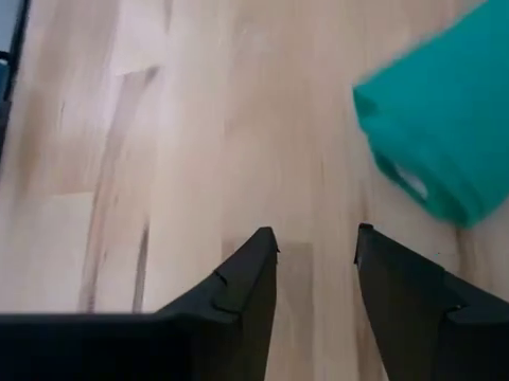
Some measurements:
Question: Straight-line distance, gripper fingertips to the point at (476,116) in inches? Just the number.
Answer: 2.3

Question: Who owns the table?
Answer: The photo can't tell me that.

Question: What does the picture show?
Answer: A black gripper is open above a light wooden surface, with a blurry teal object at the upper right.

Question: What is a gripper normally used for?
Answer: It is used for grasping and holding objects.

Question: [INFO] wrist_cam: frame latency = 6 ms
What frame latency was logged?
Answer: The logged frame latency was 6 ms.

